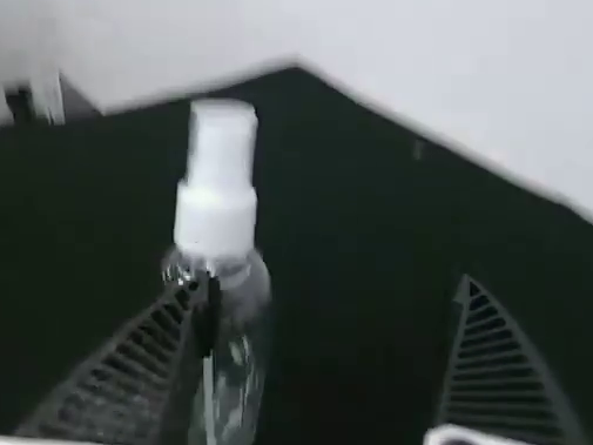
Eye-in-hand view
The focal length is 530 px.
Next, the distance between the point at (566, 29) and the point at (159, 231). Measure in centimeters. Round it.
31 cm.

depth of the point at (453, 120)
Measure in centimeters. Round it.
48 cm.

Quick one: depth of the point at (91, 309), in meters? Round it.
0.28 m.

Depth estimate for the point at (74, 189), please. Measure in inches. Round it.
14 in.

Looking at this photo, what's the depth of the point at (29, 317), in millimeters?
282 mm.

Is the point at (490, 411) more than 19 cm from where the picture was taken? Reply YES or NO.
NO.

